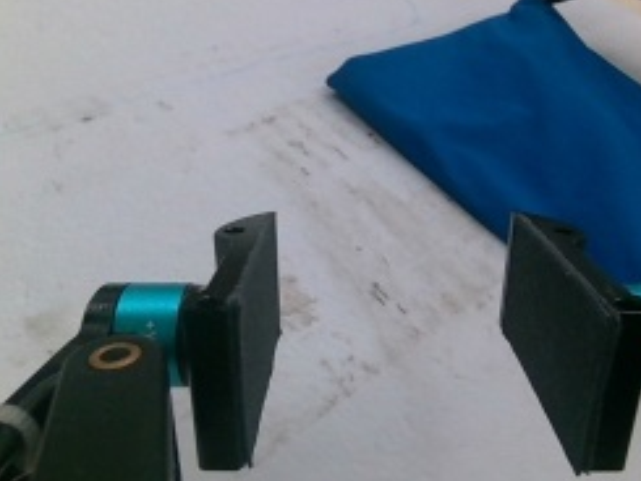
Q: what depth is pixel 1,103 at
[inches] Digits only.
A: 9.2
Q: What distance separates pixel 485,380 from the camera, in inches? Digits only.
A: 7.3
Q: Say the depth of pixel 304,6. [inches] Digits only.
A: 13.5
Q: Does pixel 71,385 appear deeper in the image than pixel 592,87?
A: no
